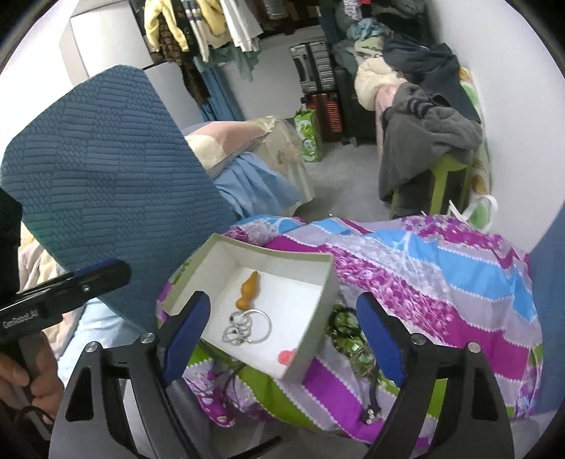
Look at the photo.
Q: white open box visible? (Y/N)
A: Y
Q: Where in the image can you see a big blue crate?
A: I can't see the big blue crate here.
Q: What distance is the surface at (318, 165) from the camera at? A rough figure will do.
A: Its depth is about 1440 mm.
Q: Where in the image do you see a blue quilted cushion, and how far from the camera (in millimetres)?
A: (106, 176), 263 mm
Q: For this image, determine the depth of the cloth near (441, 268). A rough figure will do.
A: Roughly 309 mm.
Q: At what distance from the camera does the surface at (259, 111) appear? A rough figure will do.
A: 2191 mm or so.
